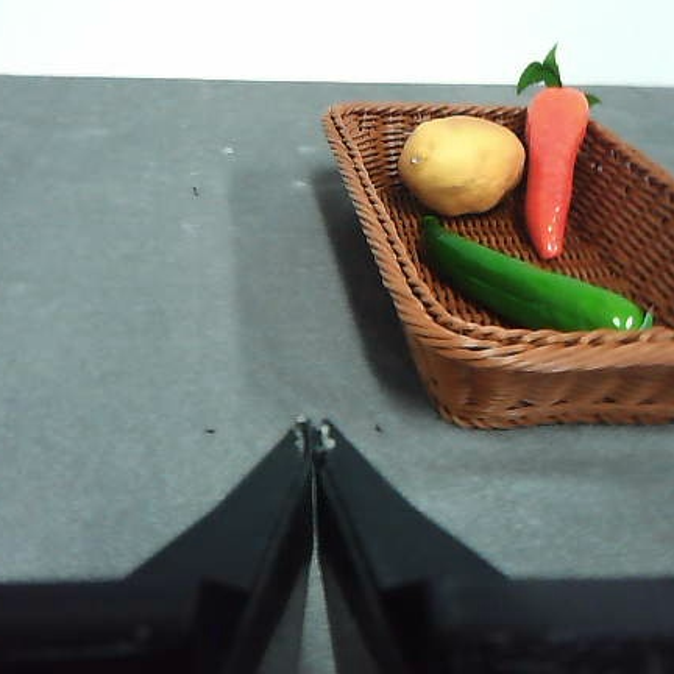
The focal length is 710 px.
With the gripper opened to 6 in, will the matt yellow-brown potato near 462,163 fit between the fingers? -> yes
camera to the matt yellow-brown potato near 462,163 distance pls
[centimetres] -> Around 43.7 cm.
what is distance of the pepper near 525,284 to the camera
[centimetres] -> 35.2 cm from the camera.
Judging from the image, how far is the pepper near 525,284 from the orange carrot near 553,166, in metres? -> Around 0.135 m, point to point.
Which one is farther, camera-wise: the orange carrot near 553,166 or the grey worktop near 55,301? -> I'd go with the orange carrot.
